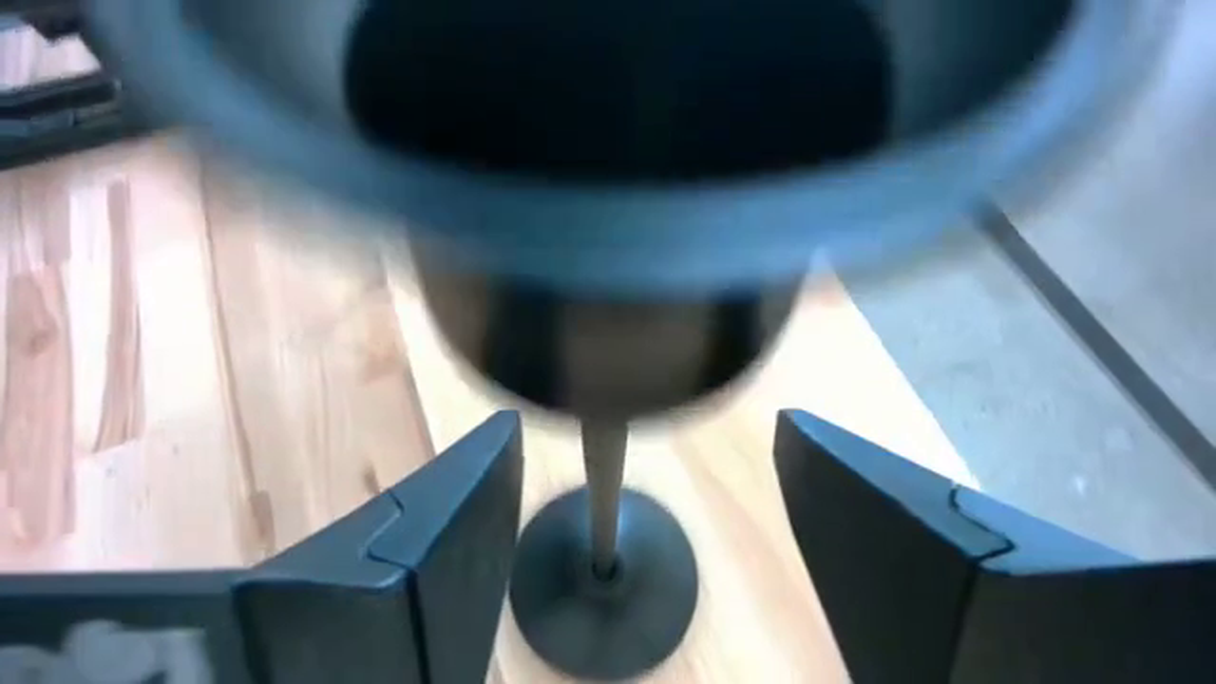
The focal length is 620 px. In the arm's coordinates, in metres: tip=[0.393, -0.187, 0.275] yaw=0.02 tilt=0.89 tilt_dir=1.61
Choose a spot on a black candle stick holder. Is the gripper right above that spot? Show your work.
Black candle stick holder: at (607, 569)
Spot straight below the gripper: (643, 569)
Error right in the image ≈ -0.012 m
Error up in the image ≈ -0.002 m
Image right, in the arm's axes = (cos(yaw), sin(yaw)) = (cos(0.02), sin(0.02)) = (1.000, 0.020)
Image up, in the arm's axes = (-sin(yaw), cos(yaw)) = (-0.020, 1.000)
Move = error right · image right + error up · image up = -0.012 · (1.000, 0.020) + (-0.002) · (-0.020, 1.000) = (-0.012, -0.002) m
Target = tip + move = (0.393, -0.187) + (-0.012, -0.002) = (0.381, -0.189) m
Length of the move = √((-0.012)² + (-0.002)²) = 0.012 m
Lined up (within 0.02 m)? 0.012 < 0.02, so yes
